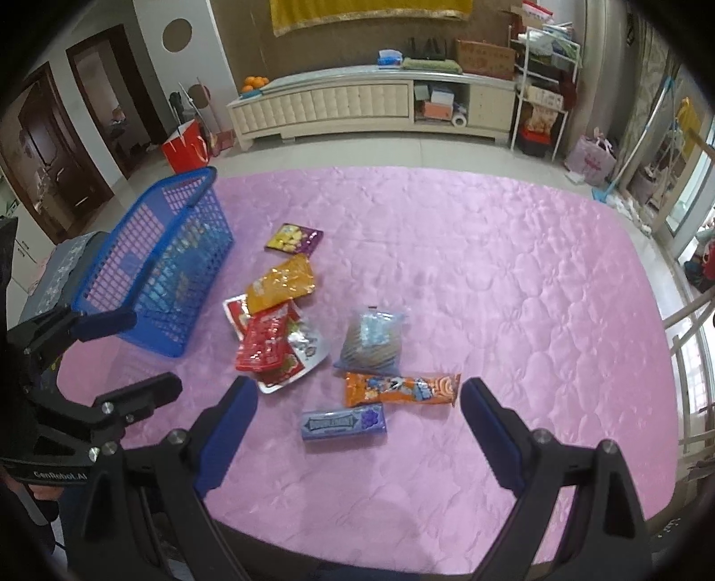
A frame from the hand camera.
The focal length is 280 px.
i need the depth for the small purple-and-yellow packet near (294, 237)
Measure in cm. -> The camera is 36.4 centimeters from the small purple-and-yellow packet near (294, 237).
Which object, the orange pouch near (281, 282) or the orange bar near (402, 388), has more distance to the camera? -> It would be the orange pouch.
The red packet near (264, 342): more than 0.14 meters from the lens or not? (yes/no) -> yes
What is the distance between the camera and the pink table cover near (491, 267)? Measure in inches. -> It's 12.3 inches away.
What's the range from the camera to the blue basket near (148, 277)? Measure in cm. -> Looks like 21.6 centimeters.
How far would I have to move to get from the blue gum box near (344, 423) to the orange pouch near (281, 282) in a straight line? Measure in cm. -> The distance is about 18.2 centimeters.
